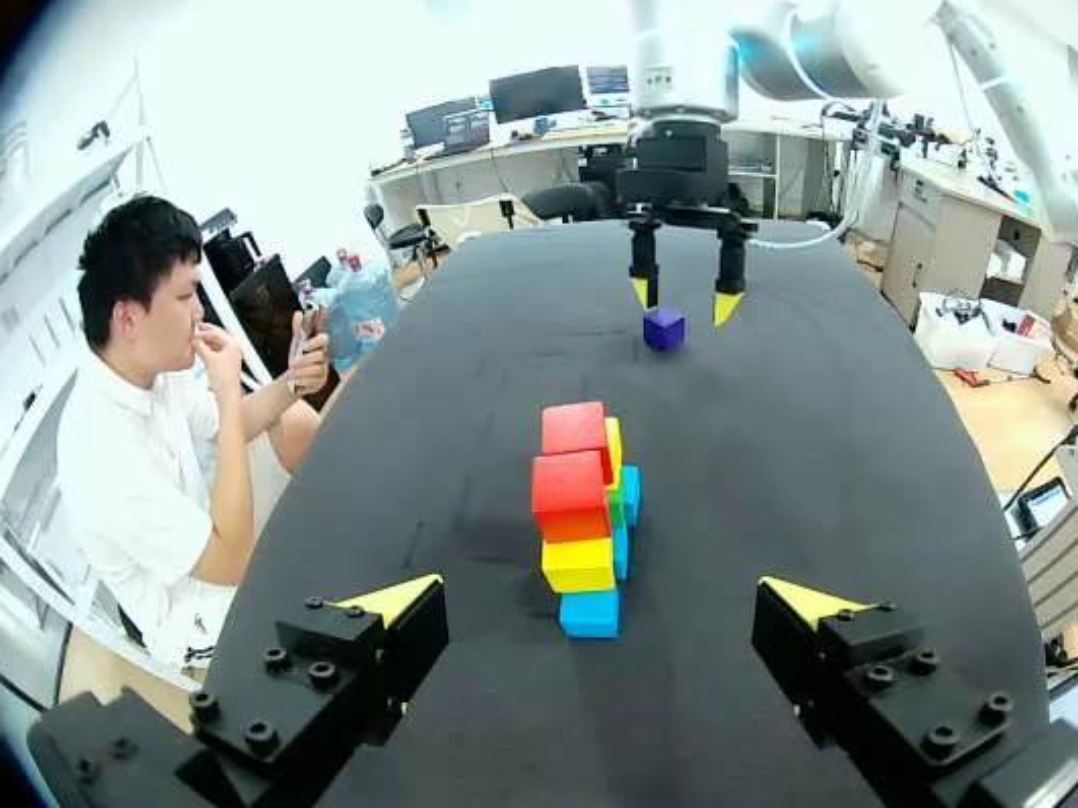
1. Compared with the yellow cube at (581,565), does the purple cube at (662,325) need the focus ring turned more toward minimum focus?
no
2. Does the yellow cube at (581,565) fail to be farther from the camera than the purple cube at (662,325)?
yes
